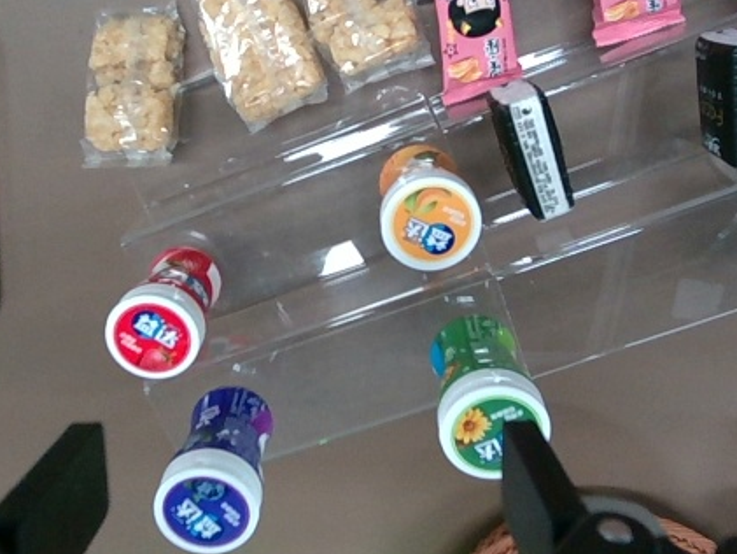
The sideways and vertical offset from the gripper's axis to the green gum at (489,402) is 7.5 cm right and 6.9 cm down.
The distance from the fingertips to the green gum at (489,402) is 19.5 cm.
